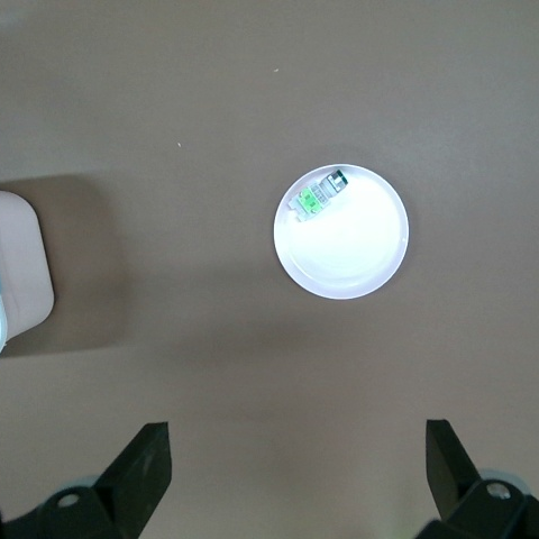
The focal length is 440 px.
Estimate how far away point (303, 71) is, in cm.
57.9
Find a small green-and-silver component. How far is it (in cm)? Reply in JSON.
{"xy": [310, 201], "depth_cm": 57.8}
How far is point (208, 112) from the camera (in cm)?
59.2
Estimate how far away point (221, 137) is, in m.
0.597
